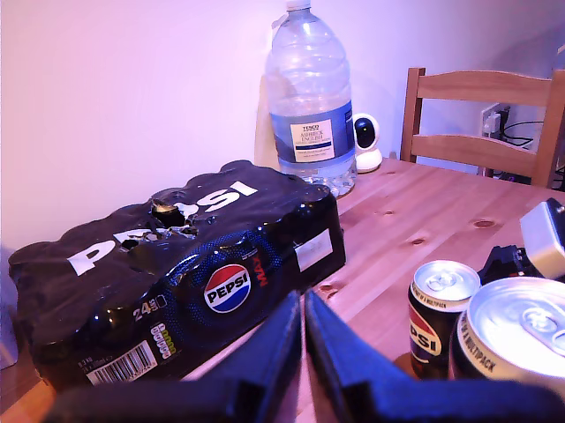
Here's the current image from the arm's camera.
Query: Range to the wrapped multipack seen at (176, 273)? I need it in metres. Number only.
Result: 0.427
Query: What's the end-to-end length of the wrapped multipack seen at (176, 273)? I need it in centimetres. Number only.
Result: 37.2
